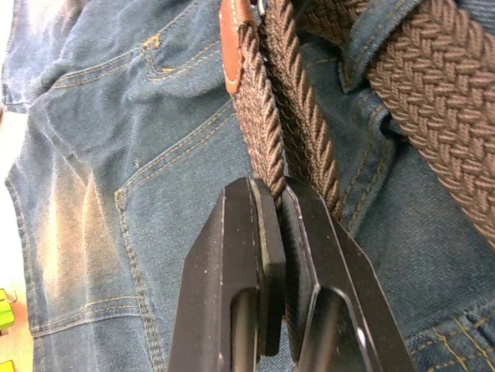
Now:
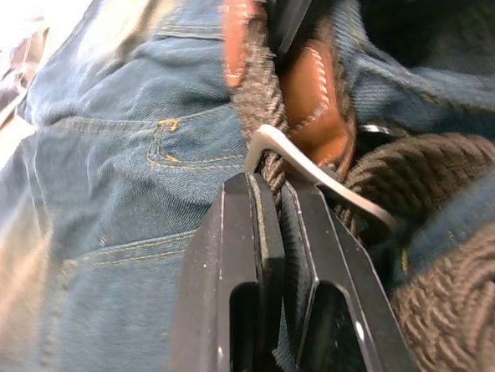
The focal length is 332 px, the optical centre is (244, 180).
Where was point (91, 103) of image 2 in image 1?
[74, 54]
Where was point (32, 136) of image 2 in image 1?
[37, 105]
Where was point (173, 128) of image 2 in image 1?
[157, 44]
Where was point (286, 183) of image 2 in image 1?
moved
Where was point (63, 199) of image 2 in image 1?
[90, 146]
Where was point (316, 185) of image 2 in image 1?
moved
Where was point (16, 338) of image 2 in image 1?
[104, 259]
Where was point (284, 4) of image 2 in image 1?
out of view
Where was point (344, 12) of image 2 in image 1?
out of view
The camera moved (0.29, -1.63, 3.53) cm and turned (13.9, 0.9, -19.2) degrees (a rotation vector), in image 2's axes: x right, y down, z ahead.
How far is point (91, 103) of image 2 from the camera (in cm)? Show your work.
Match in image 1: (74, 54)
Lens distortion: small
Without the rotation = (74, 54) rotated by (-13.9, -0.9, 19.2) degrees = (115, 93)
Parallax in x = 115 - 91 = 24 px
Pixels from centre = 115 - 244 = -129 px
Depth = (focal length * move right - pixels from centre * move ahead) / parallax = (332 * 0.29 - (-129) * 3.53) / 24 = (96.28 - (-455.37)) / 24 = 551.65 / 24 = 23.0 cm
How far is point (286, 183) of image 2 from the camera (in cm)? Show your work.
Match in image 1: it moved, so can't triangulate
Estimated depth ~ 8.5 cm
